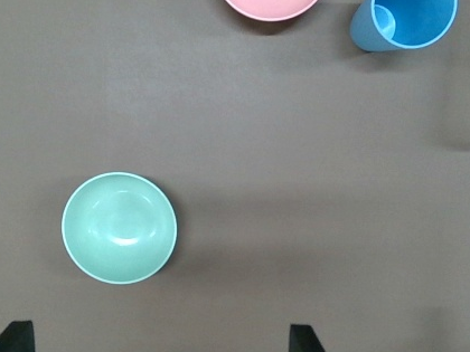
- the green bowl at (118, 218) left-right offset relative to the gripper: left: 3in
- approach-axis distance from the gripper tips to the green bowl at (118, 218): 16in
